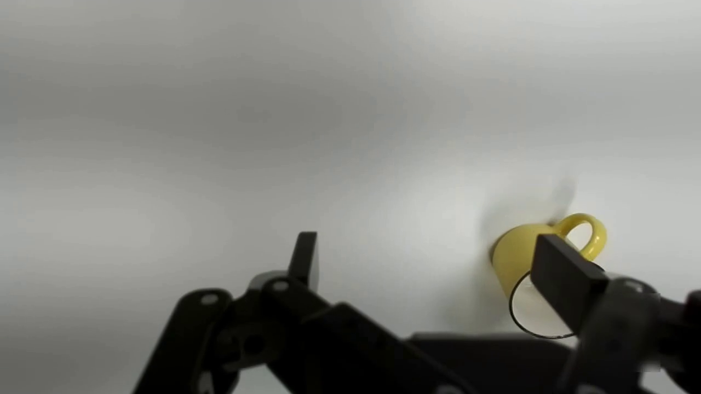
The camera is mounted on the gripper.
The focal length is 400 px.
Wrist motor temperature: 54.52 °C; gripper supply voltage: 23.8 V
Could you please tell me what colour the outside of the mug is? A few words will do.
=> Yellow
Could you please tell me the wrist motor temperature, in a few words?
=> 54.52 °C
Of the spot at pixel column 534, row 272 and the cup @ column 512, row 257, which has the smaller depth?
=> Closer: the spot at pixel column 534, row 272
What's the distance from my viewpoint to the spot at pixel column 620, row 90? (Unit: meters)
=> It's roughly 0.380 meters from the lens.
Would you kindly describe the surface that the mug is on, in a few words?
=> A plain, pale grey-white surface
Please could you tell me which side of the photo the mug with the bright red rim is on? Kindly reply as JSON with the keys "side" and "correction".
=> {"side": "right", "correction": "The mug's rim is black, not bright red."}
